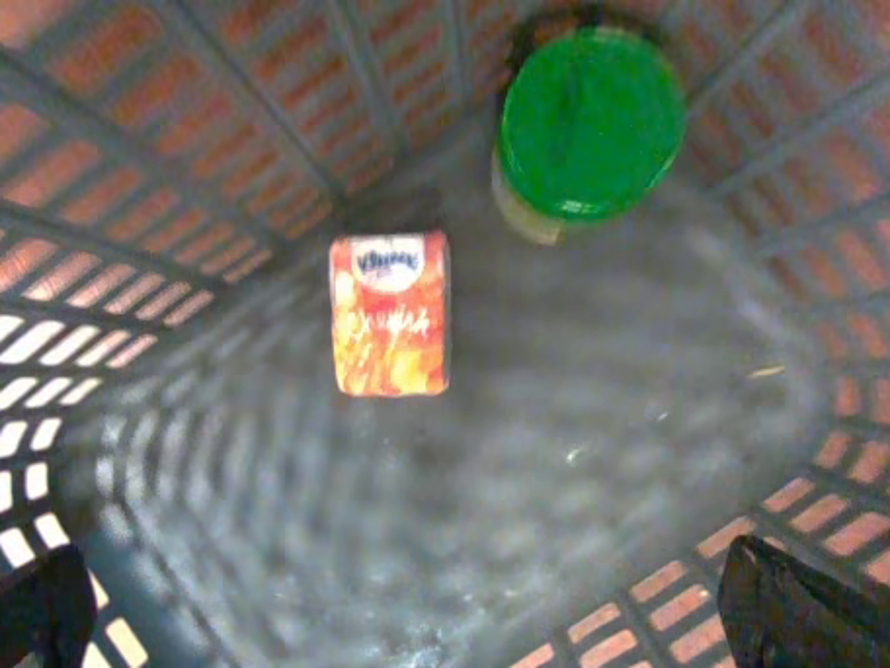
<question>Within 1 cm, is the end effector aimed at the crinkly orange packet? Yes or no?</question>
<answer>No</answer>
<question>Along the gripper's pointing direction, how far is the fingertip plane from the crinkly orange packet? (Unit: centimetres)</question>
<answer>21.2</answer>
